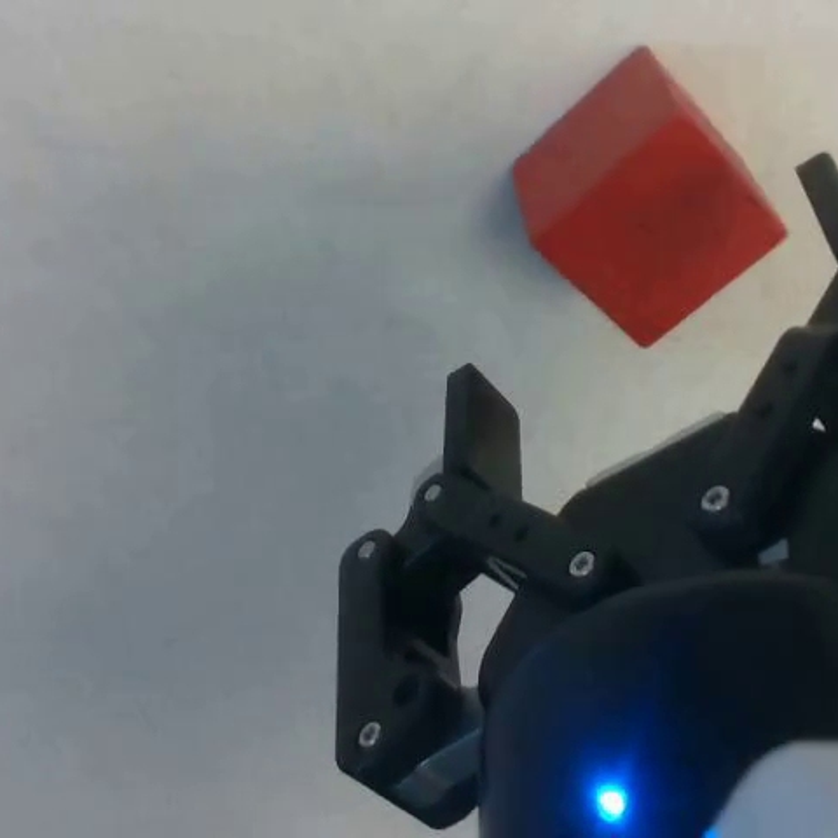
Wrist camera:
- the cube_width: 0.052 m
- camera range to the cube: 0.272 m
